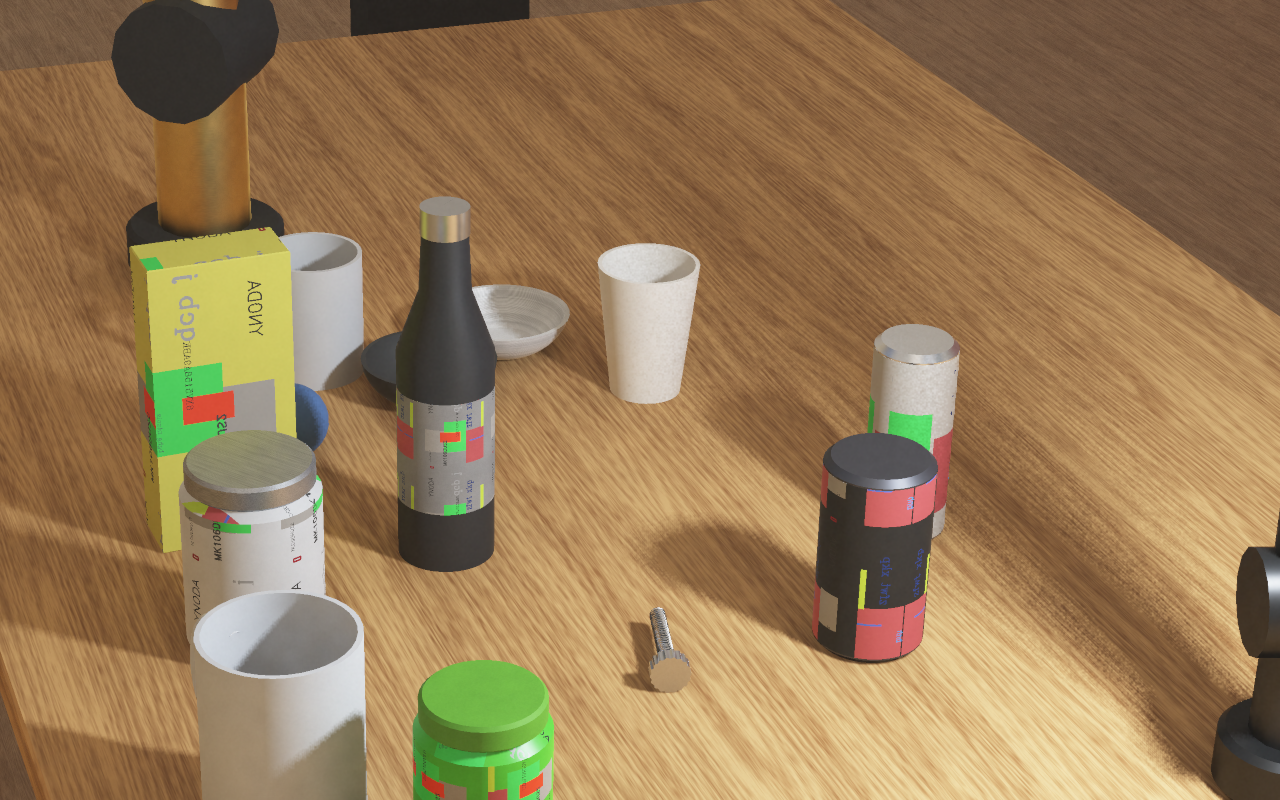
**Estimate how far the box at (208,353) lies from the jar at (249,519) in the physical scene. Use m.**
Around 0.16 meters

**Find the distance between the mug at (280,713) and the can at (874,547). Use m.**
Around 0.38 meters

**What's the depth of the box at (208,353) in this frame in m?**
Around 1.60 meters

